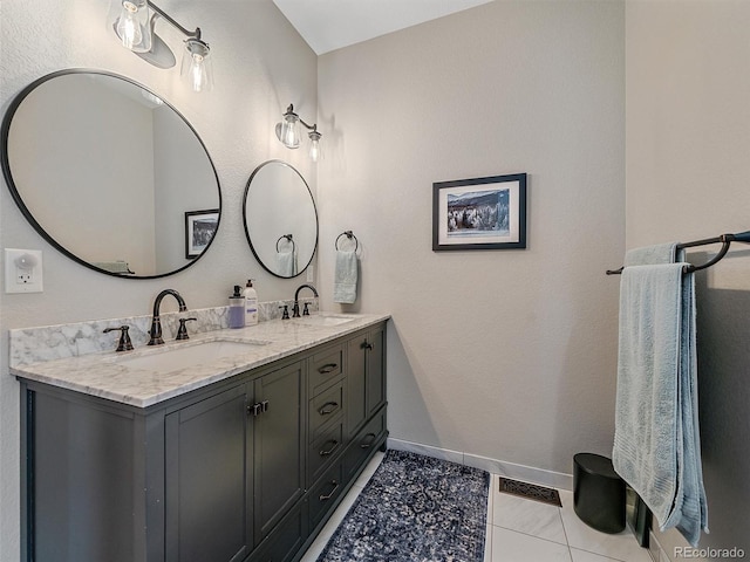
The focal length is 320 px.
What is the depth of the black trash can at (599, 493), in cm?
150.4
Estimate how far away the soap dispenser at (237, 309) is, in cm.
160.6
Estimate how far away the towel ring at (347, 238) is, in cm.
227.3
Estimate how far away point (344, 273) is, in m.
2.213
